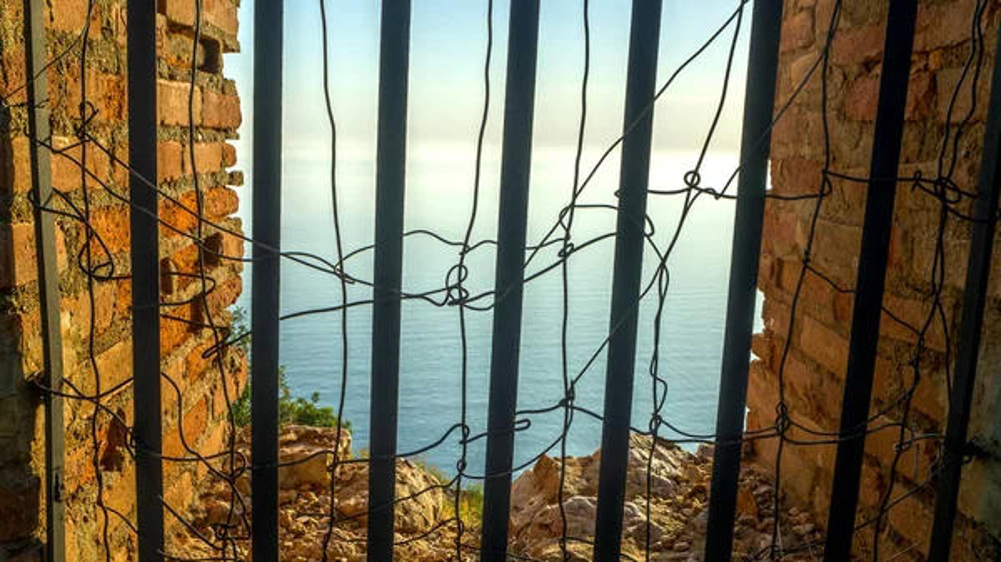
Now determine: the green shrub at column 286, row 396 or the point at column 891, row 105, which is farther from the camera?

The green shrub at column 286, row 396, I'd say.

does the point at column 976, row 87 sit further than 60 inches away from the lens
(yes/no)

Yes.

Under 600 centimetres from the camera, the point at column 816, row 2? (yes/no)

Yes.

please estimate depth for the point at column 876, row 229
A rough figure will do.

Approximately 270 centimetres.

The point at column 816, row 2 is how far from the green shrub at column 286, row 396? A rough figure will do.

I get 251 centimetres.

